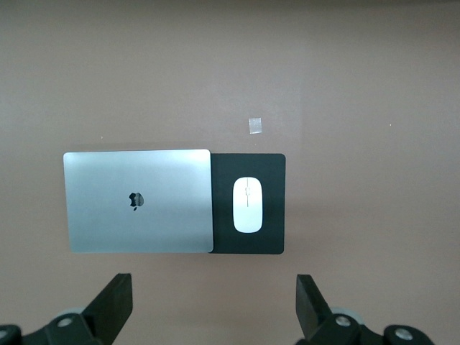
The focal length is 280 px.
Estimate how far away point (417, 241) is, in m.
0.56
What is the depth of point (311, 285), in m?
0.13
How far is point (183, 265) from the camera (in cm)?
58.6
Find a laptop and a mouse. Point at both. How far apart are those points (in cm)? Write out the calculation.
Laptop: at (136, 201), depth ≈ 56.2 cm
Mouse: at (248, 210), depth ≈ 56.6 cm
Difference across the image ≈ 22.6 cm
Depth difference = 56.6 − 56.2 = 0.4 cm
Distance = √(difference across the image² + depth difference²) = √(22.6² + 0.4²) = 22.6 cm
